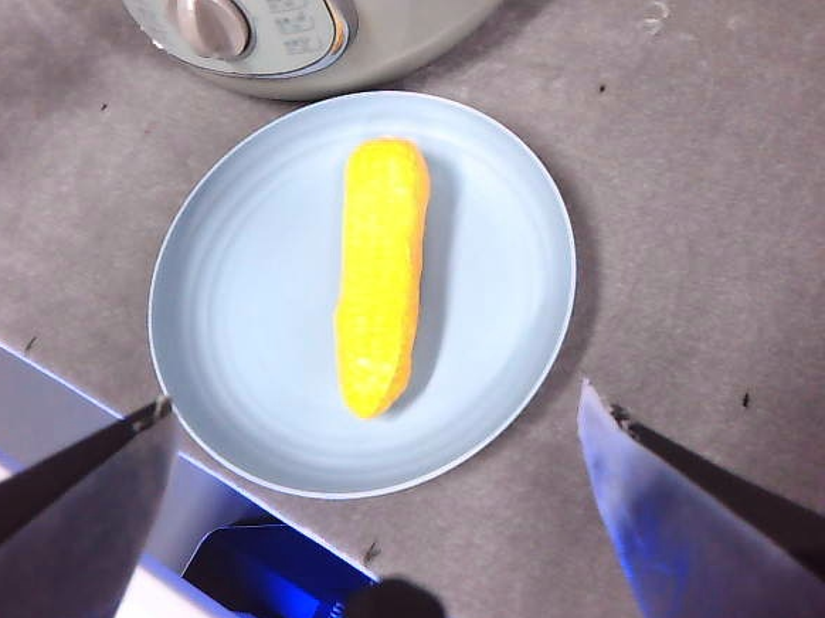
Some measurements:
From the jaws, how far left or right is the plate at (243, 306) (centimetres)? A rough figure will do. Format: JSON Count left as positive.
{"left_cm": 7}
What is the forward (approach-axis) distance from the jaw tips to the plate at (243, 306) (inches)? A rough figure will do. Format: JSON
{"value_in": 7}
